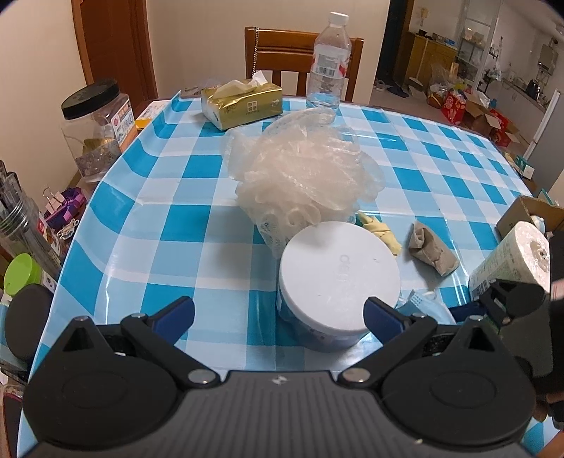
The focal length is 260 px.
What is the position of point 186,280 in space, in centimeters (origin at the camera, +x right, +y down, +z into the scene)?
(-9.5, 4.5, 25.4)

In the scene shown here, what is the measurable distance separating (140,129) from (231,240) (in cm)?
29.5

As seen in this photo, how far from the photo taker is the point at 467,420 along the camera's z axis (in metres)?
0.034

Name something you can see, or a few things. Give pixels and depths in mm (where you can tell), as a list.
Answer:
- wooden chair [282, 46]: 685 mm
- black-lidded jar [95, 123]: 263 mm
- tissue box [243, 102]: 411 mm
- water bottle [328, 63]
- blue checked tablecloth [169, 197]: 322 mm
- pale mesh bath pouf [300, 169]

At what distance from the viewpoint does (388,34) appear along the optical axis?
8.670 ft

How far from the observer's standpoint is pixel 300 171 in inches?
8.01

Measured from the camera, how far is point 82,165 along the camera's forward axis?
1.008ft

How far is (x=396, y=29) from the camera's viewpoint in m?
2.556

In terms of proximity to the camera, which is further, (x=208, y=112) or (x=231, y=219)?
(x=208, y=112)

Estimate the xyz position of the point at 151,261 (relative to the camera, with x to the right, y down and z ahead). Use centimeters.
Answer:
(-13.9, 2.8, 26.2)

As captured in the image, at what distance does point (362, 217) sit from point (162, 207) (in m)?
0.248

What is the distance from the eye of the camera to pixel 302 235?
0.210 m

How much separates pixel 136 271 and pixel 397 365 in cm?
26.8

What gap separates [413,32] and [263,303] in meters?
4.052

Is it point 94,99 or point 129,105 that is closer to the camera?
point 94,99

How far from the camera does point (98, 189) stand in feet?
0.859

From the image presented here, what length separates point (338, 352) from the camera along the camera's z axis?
0.218 m

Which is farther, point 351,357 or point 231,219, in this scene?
point 231,219
